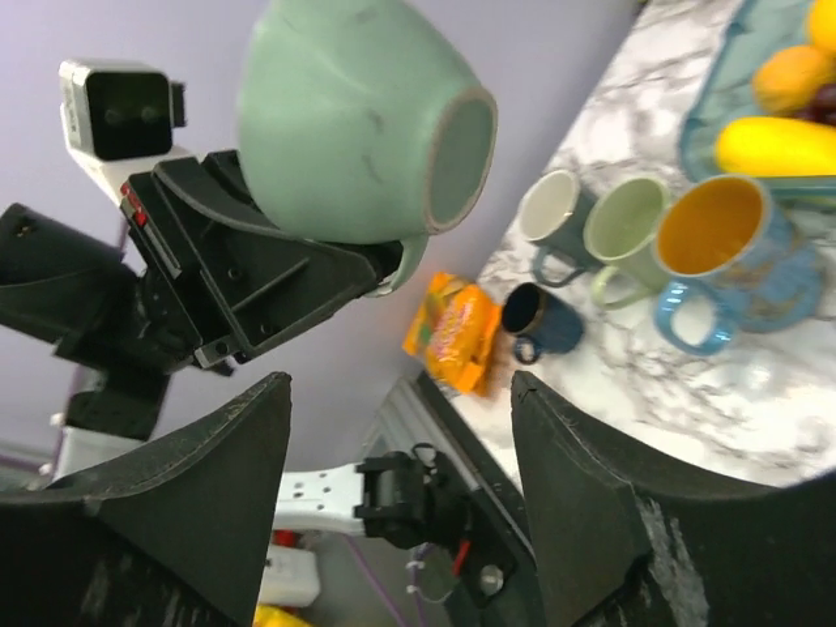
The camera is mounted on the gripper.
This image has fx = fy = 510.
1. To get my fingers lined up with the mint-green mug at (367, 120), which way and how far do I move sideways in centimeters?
The left/right gap between the gripper fingers and the mint-green mug at (367, 120) measures 0.9 cm left.
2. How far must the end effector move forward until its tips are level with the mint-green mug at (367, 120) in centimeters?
Projected onto the approach axis, the distance from the fingertips to the mint-green mug at (367, 120) comes to 5.9 cm.
